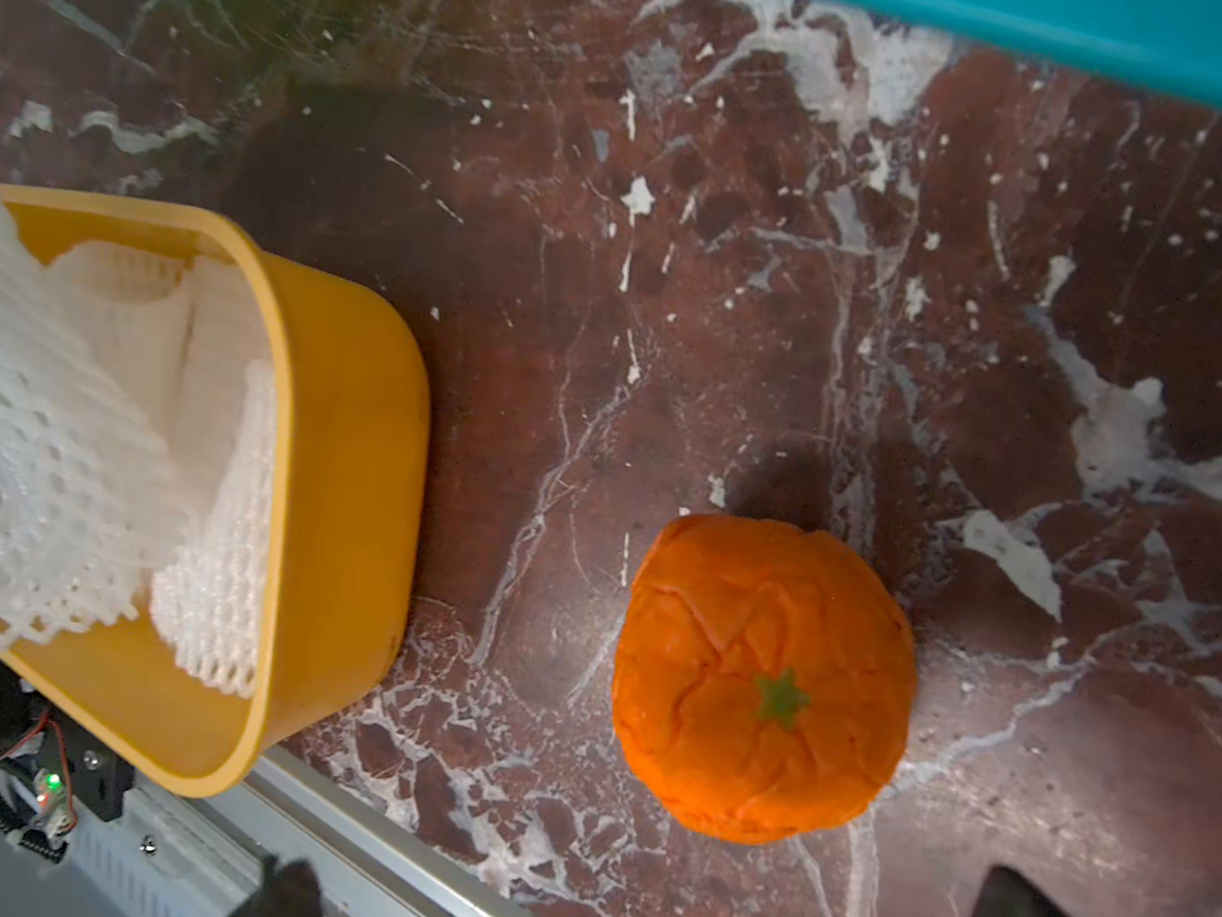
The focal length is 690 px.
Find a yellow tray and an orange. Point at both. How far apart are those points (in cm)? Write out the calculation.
Yellow tray: pixel (350, 380), depth ~ 19.9 cm
Orange: pixel (769, 651), depth ~ 13.0 cm
Difference in the image plane ~ 12.2 cm
Depth difference = 19.9 - 13.0 = 6.9 cm
Total distance = sqrt(difference in the image plane**2 + depth difference**2) = sqrt(12.2**2 + 6.9**2) = 14.0 cm
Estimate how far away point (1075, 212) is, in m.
0.149
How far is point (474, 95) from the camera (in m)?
0.223
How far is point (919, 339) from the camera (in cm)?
16.6
